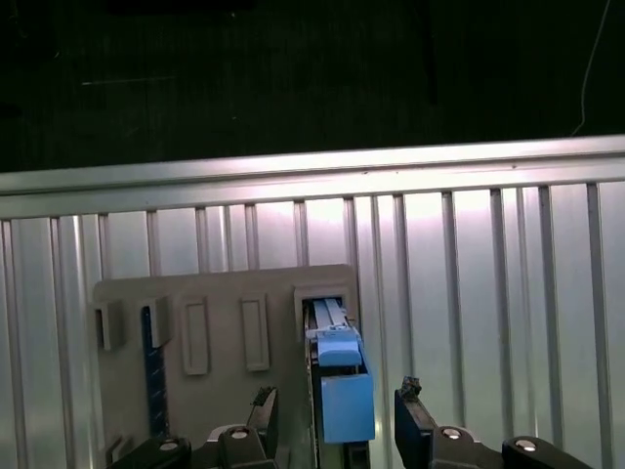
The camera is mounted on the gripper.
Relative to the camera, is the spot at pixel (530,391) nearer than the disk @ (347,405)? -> no
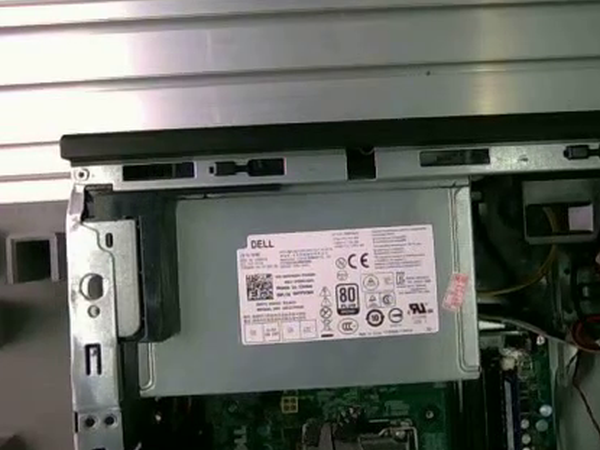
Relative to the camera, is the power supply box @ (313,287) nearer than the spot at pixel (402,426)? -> yes
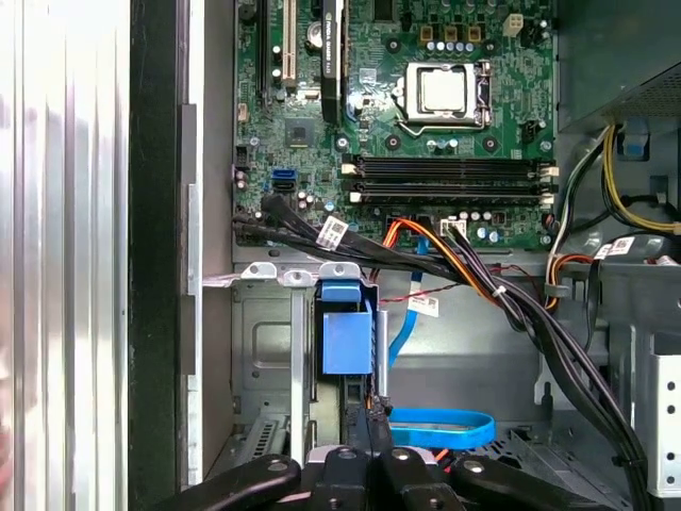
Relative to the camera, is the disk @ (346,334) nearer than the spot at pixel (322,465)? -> no
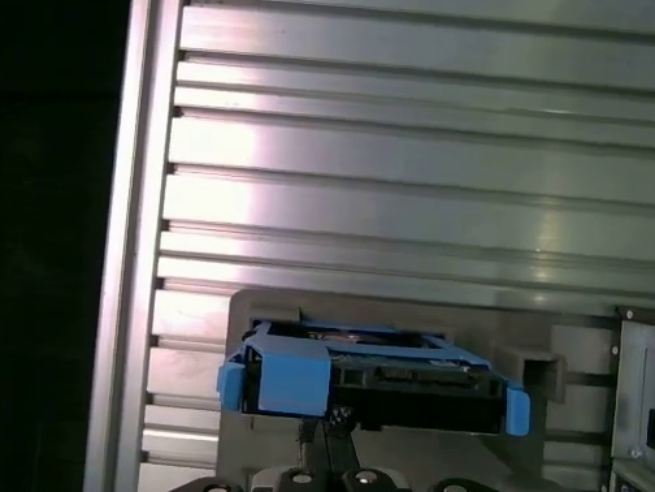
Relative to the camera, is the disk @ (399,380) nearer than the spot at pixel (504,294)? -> yes
